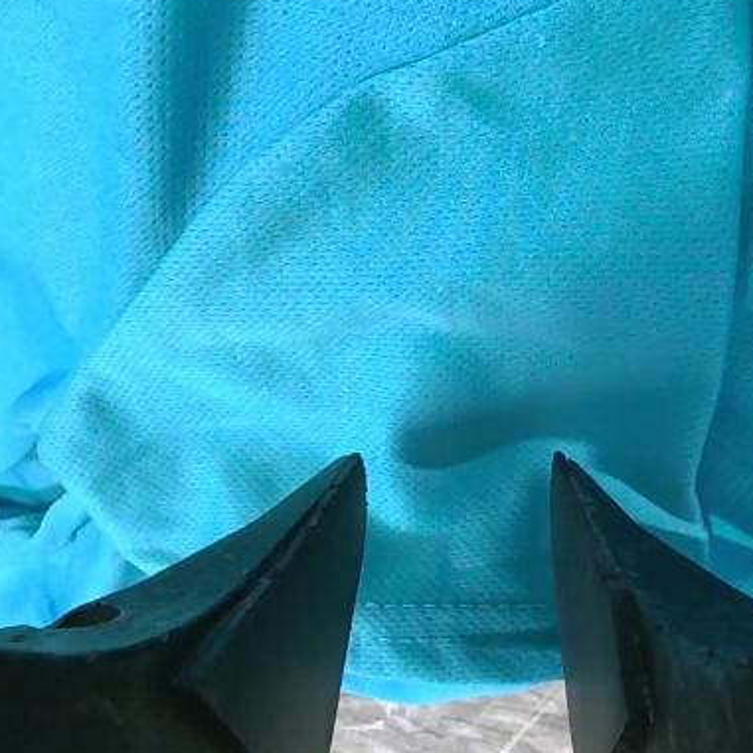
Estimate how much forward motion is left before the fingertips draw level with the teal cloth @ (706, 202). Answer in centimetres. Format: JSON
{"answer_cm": 1.4}
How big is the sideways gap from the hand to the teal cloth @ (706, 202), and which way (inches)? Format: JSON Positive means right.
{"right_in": 1.5}
